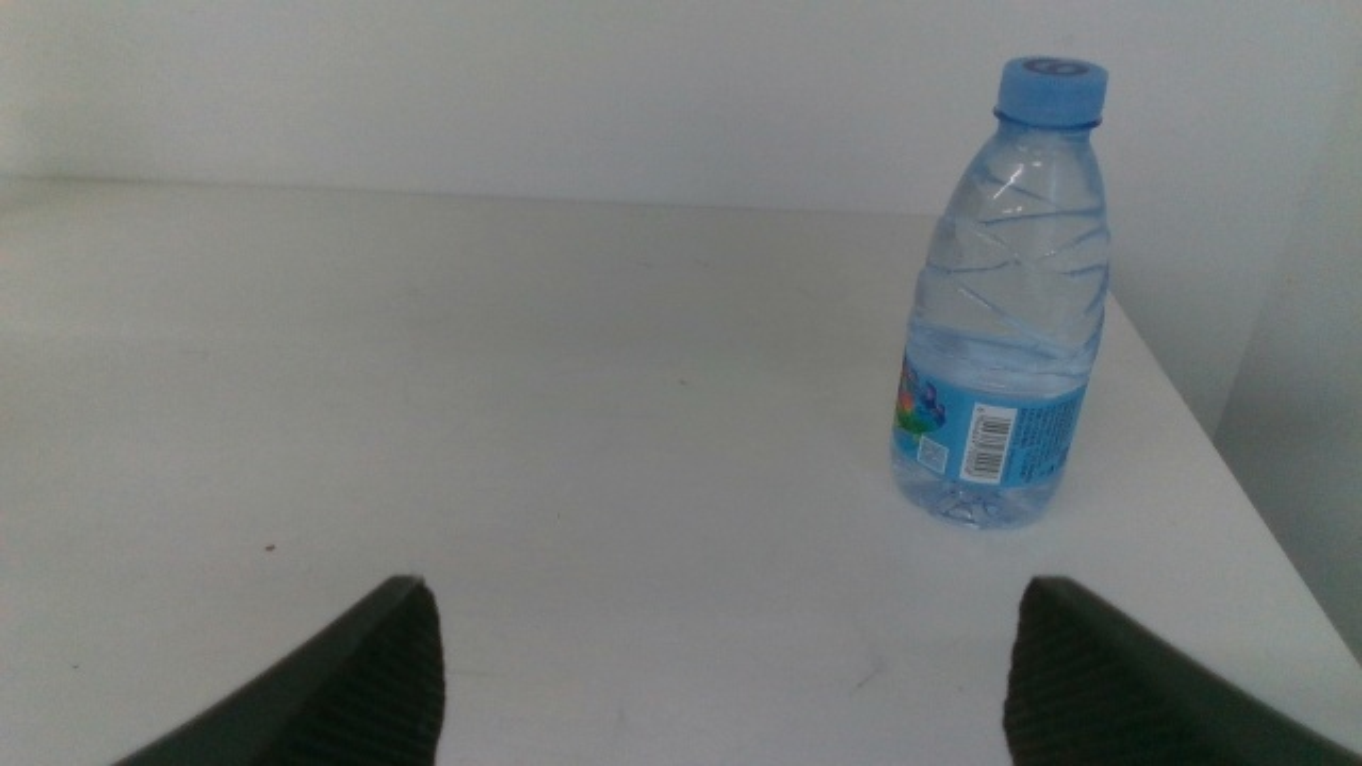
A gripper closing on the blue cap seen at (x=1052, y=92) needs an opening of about 1.2 inches.
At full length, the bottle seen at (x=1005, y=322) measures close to 6.5 inches.
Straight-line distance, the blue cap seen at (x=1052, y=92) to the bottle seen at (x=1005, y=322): 2.9 inches.
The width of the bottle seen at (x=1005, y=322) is 2.4 inches.
